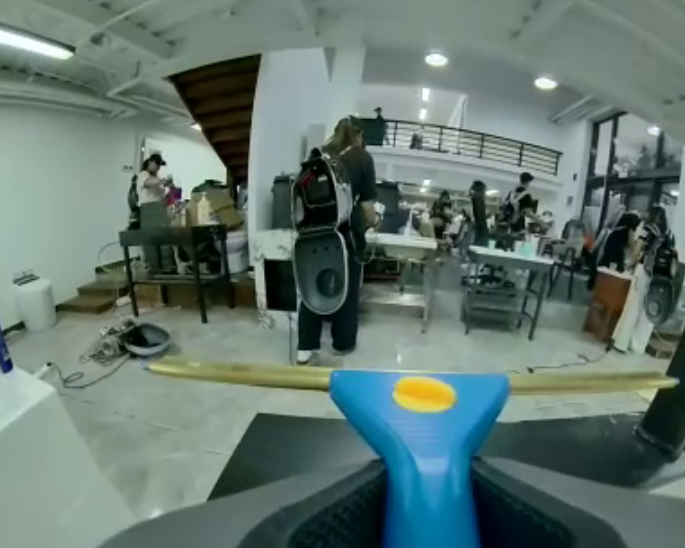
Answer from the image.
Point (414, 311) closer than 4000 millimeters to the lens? Yes.
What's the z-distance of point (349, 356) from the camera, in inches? The estimated depth of point (349, 356) from the camera is 74.1 inches.
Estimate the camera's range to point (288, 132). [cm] The distance between the lens and point (288, 132) is 330.9 centimeters.
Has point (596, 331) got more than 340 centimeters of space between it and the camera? No.
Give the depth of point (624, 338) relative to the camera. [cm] Point (624, 338) is at a depth of 164.4 centimeters.
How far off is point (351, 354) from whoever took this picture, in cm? Point (351, 354) lies at roughly 189.9 centimeters from the camera.
